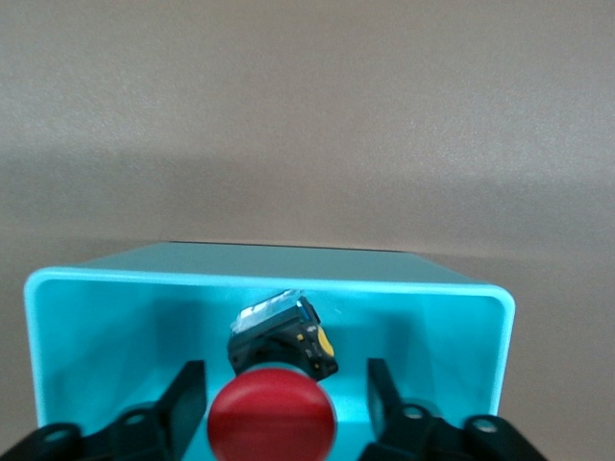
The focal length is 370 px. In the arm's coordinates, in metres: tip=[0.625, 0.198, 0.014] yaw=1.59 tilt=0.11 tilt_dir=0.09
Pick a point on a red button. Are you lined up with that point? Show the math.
Red button: at (273, 423)
Where the gripper would land: (289, 350)
Offset right in the image ≈ -0.001 m
Offset up in the image ≈ 0.021 m (as if seen from straight overhead; perspective puts the point's pixel below the landing spot)
Image right, in the arm's axes = (cos(yaw), sin(yaw)) = (cos(1.59), sin(1.59)) = (-0.019, 1.000)
Image up, in the arm's axes = (-sin(yaw), cos(yaw)) = (-1.000, -0.019)
Move = offset right × image right + offset up × image up = -0.001 × (-0.019, 1.000) + 0.021 × (-1.000, -0.019) = (-0.021, -0.001) m
Target = tip + move = (0.625, 0.198) + (-0.021, -0.001) = (0.604, 0.197) m
Length of the move = √((-0.021)² + (-0.001)²) = 0.021 m
Lined up (within 0.02 m)? 0.021 ≥ 0.02, so no
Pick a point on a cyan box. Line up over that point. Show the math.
Cyan box: at (268, 279)
Where the gripper would land: (289, 350)
Offset right in the image ≈ -0.001 m
Offset up in the image ≈ 0.059 m
Image right, in the arm's axes = (cos(yaw), sin(yaw)) = (cos(1.59), sin(1.59)) = (-0.019, 1.000)
Image up, in the arm's axes = (-sin(yaw), cos(yaw)) = (-1.000, -0.019)
Move = offset right × image right + offset up × image up = -0.001 × (-0.019, 1.000) + 0.059 × (-1.000, -0.019) = (-0.059, -0.002) m
Target = tip + move = (0.625, 0.198) + (-0.059, -0.002) = (0.566, 0.196) m
Length of the move = √((-0.059)² + (-0.002)²) = 0.059 m
Lined up before the move (within 0.02 m)? 0.059 ≥ 0.02, so no
